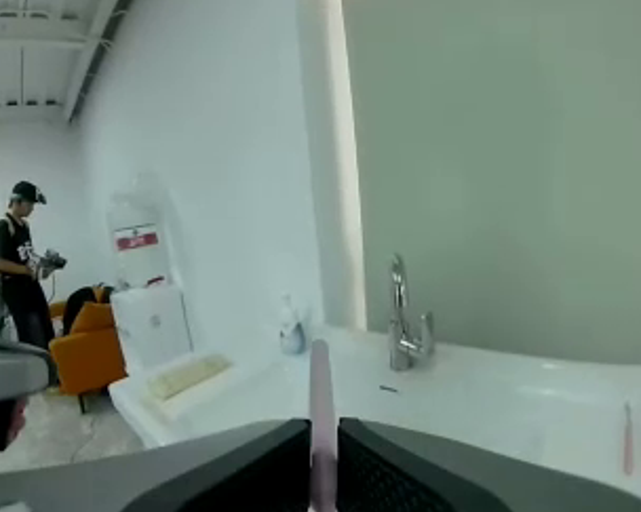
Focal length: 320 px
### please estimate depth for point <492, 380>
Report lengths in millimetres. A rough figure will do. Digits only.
535

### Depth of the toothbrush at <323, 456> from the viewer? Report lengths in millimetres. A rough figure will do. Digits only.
97

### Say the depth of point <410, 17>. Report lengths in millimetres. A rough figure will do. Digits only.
697

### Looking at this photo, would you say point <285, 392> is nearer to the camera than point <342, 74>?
yes

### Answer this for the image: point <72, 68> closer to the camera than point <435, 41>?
no

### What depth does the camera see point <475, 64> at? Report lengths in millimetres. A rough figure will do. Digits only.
620

